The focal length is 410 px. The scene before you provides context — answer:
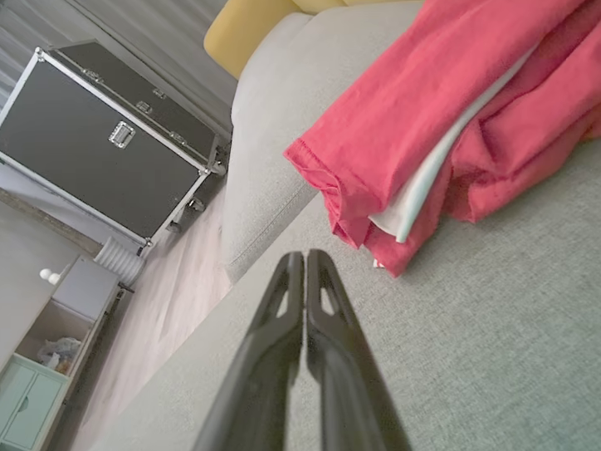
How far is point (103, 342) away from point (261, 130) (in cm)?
264.7

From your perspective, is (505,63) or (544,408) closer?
(544,408)

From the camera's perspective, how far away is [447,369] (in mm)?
176

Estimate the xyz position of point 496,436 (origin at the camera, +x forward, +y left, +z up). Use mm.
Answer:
(146, -72, -77)

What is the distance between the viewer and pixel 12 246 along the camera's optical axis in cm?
306.7

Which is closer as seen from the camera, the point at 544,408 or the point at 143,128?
the point at 544,408

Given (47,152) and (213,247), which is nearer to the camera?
(213,247)

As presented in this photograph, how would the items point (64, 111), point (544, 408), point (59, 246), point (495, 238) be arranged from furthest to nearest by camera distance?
point (59, 246) → point (64, 111) → point (495, 238) → point (544, 408)

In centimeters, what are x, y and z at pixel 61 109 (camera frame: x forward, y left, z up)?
(241.0, 141.8, 68.9)

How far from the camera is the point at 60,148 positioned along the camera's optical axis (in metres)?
2.510

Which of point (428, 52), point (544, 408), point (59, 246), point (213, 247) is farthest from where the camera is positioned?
point (59, 246)

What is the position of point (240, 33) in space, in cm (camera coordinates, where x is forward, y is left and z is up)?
(257.8, 37.8, 120.7)

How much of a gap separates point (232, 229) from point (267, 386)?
2.072 feet

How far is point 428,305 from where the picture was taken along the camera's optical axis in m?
0.204

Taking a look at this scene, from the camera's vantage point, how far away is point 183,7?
3.232 metres

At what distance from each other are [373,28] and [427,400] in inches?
26.25

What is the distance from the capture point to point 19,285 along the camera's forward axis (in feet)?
9.398

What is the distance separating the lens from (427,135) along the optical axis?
0.206 metres

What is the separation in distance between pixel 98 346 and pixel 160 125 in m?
1.654

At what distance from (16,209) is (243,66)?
88.34 inches

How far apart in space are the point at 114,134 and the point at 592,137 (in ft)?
8.875

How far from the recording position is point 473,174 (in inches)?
8.35

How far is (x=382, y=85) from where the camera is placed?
25.2 cm
